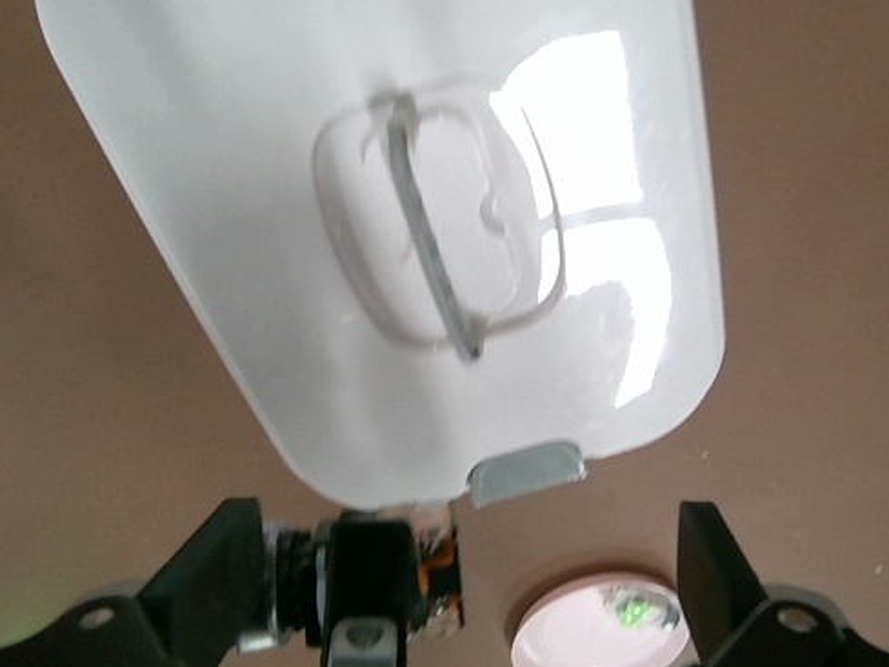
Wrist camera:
1. The switch seen at (440,566) - right of the hand or not?
no
2. how far forward must the claw go to be level with the switch seen at (440,566)
In mm, please. Leave out the unit.
89
3. What is the up/down distance the TCP must travel in the tool frame to align with the switch seen at (440,566)? In mm, please.
down by 53
